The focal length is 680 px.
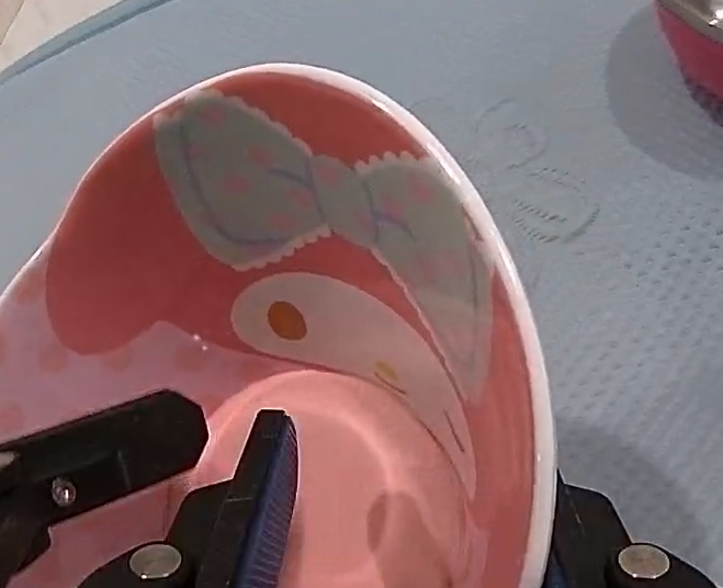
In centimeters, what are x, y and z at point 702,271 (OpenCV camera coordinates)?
(11.9, -0.7, 21.5)

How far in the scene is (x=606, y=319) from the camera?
0.223m

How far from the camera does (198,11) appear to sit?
41.6 cm

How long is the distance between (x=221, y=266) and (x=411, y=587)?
8.2 cm

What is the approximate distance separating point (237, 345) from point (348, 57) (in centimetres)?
21.6

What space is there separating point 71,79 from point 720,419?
1.502ft

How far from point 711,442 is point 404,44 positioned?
23.4 cm

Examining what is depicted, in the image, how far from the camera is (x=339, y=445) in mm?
155

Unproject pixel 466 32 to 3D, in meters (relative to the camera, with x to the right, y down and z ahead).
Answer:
(0.051, -0.127, 0.309)

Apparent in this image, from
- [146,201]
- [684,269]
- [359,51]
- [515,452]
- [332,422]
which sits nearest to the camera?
[515,452]

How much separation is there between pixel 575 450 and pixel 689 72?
14.7 centimetres

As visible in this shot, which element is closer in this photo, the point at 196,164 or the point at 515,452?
the point at 515,452

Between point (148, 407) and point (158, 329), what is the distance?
0.027 m

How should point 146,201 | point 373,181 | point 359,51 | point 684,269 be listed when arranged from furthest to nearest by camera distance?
point 359,51 > point 684,269 > point 146,201 > point 373,181

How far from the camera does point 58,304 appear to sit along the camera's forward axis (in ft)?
0.474

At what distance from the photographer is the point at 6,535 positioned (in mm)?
99

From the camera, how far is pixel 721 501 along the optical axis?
0.596 feet

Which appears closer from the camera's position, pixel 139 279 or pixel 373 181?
pixel 373 181

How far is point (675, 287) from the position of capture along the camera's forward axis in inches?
8.55

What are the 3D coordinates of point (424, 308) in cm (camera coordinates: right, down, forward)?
(1.1, 0.3, 12.4)

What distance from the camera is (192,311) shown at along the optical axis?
158 mm

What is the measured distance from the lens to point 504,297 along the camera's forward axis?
0.275 feet
